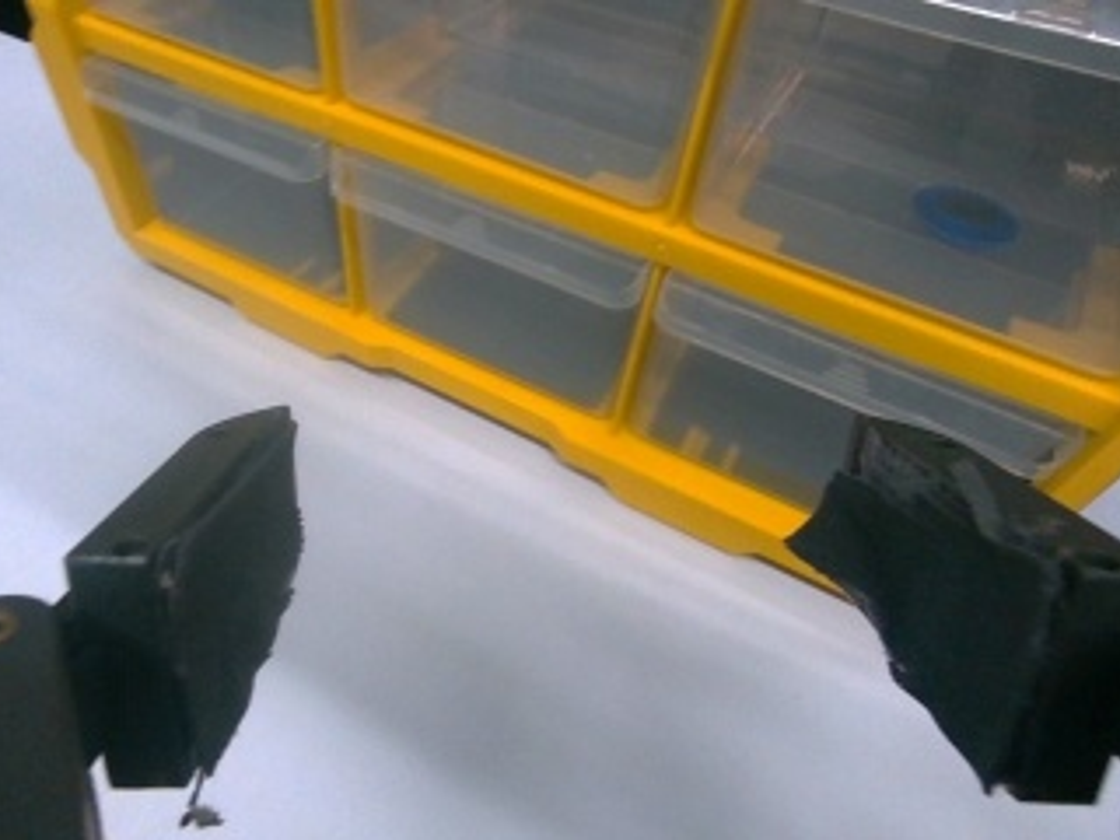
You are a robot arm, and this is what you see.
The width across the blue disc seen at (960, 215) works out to 13 millimetres.
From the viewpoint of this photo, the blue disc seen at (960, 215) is 178 millimetres away.
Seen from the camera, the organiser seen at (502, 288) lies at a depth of 274 millimetres.
